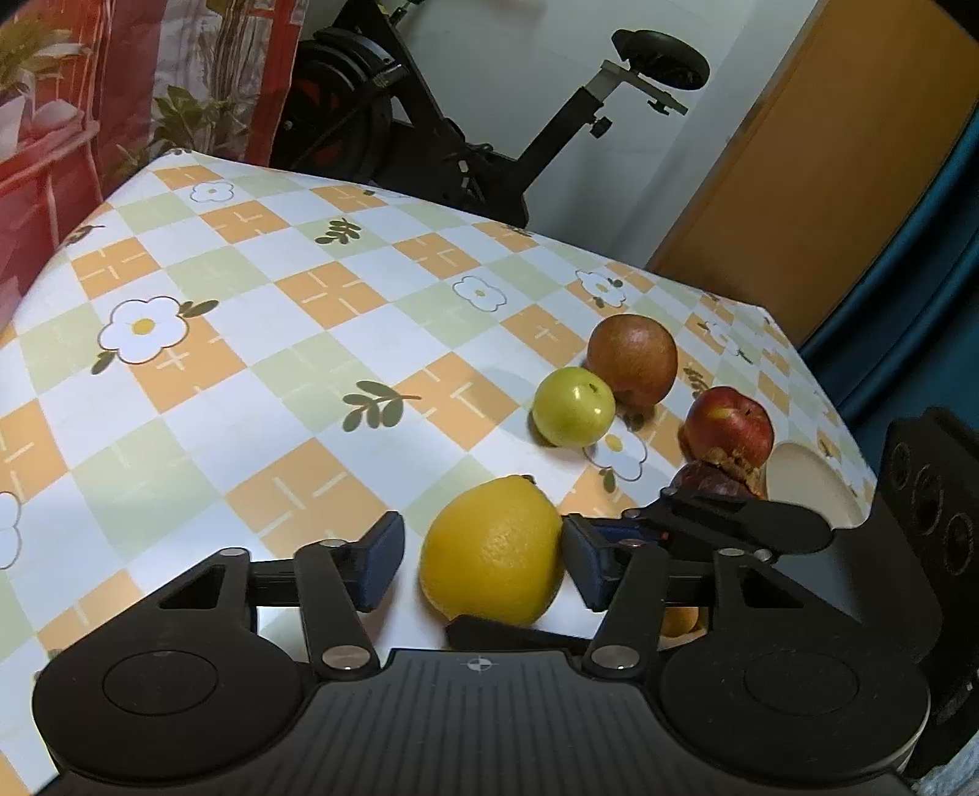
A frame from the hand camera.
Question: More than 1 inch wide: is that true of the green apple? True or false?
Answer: true

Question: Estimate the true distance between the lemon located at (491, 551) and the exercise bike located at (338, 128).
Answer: 42.8 inches

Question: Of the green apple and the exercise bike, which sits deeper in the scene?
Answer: the exercise bike

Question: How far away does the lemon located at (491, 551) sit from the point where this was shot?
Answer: 5.5 inches

